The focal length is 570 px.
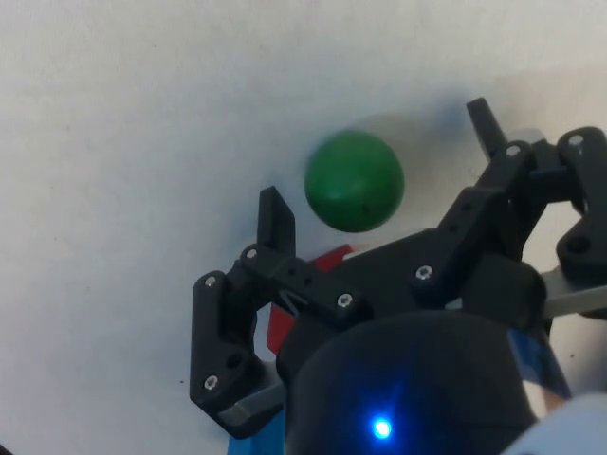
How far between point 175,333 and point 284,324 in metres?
0.093

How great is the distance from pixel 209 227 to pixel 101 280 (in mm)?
78

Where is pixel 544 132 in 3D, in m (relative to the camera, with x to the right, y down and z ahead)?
(0.106, -0.047, 0.257)

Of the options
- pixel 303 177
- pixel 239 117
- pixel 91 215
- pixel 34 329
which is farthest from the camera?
pixel 34 329

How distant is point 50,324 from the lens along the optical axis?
360 millimetres

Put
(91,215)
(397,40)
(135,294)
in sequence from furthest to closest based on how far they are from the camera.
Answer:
(135,294) → (91,215) → (397,40)

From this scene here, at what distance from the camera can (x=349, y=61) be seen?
239 mm

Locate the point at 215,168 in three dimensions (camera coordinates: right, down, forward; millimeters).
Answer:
(-43, -33, 277)

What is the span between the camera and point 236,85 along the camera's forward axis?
0.248 m

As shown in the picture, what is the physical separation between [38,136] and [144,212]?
6.0cm

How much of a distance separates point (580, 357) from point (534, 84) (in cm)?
19.4

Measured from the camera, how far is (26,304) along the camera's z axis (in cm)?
34.8

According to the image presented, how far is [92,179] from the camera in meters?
0.285

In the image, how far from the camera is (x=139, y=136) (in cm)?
26.8

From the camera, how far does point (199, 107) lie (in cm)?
25.6

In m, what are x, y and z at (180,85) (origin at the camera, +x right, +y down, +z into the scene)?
(-0.054, -0.065, 0.250)

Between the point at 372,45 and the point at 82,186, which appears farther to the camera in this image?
the point at 82,186

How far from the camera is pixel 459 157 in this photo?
0.877ft

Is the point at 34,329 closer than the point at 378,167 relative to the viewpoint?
No

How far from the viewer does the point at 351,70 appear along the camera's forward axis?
241 millimetres

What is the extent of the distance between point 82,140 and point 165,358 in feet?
0.542

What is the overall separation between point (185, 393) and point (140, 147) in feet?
0.659
